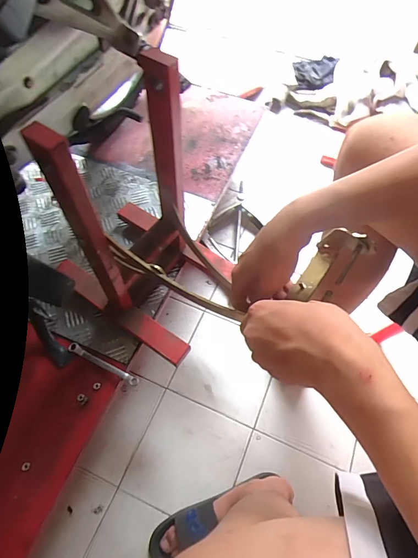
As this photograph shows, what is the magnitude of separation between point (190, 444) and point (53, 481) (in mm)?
276

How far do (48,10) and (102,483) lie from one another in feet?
2.354

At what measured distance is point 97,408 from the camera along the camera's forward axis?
0.536 meters

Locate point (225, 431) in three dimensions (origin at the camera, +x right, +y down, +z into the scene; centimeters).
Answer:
(3.4, 30.7, 69.3)

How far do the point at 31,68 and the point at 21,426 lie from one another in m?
0.502

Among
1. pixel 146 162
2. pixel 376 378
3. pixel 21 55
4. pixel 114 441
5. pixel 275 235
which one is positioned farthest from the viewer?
pixel 146 162

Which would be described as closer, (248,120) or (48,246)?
(48,246)

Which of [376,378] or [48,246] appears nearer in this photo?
[376,378]

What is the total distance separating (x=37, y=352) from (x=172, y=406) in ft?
0.945

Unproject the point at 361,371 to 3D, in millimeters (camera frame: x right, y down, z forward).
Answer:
(102, 62, 229)

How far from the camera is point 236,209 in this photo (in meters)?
0.928

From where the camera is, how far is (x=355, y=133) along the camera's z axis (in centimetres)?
40.2

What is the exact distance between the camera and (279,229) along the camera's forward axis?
1.090 feet

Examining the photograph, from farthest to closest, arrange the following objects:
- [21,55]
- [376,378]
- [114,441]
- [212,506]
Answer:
[114,441] → [212,506] → [21,55] → [376,378]

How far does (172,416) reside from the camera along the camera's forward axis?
2.301 feet

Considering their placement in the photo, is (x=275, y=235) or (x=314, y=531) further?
(x=275, y=235)

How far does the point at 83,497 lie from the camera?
0.618 metres

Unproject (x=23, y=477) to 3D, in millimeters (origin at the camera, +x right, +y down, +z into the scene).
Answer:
(-260, 280, 482)

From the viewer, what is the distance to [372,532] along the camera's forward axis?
22.7 cm

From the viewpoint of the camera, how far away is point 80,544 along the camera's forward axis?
23.02 inches

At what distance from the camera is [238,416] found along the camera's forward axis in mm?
708

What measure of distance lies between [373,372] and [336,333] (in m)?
0.037

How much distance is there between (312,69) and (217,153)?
0.686 m
